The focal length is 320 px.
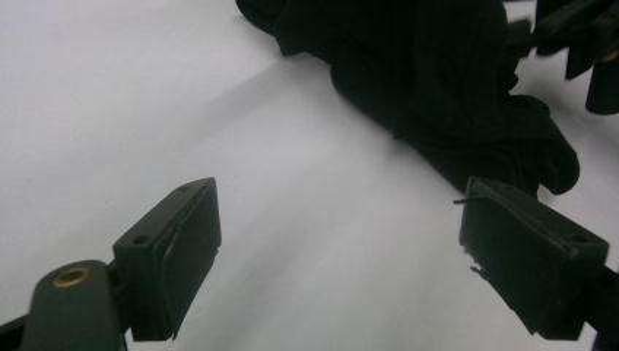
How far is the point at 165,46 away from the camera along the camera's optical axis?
0.22 m

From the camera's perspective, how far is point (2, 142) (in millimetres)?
159

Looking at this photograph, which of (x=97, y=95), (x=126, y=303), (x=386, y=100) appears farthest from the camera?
(x=386, y=100)

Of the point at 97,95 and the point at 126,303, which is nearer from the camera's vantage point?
the point at 126,303

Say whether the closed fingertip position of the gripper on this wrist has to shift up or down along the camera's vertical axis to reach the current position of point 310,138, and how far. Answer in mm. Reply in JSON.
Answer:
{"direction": "up", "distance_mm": 31}

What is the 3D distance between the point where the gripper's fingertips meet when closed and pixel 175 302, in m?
0.06

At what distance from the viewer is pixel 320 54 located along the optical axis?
238 mm

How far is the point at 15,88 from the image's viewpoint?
0.18 m

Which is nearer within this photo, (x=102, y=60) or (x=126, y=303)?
(x=126, y=303)

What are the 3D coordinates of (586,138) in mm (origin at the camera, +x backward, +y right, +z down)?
(-268, 236, -32)

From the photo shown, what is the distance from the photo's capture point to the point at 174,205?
3.14 inches

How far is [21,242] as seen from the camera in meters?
0.14

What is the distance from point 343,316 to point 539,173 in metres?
0.17

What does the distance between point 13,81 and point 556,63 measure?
445mm

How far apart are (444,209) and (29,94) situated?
0.819ft

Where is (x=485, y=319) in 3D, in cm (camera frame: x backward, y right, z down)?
(-16.5, 9.2, 7.5)

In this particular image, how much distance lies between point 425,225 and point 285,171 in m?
0.09

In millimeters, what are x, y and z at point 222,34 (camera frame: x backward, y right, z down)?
(-233, -65, -104)

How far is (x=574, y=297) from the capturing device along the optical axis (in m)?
0.06

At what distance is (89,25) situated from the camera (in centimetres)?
21.1

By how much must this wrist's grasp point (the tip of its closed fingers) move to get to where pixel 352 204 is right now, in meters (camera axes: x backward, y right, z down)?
(-0.069, 0.015, 0.009)

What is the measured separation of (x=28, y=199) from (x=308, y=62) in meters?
0.19

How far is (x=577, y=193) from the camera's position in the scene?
0.23 metres

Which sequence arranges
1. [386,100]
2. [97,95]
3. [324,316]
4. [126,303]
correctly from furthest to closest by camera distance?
[386,100] → [97,95] → [324,316] → [126,303]

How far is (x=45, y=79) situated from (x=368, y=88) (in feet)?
0.66

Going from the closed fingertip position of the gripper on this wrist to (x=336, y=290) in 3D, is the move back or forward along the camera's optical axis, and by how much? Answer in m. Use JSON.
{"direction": "forward", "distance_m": 0.043}
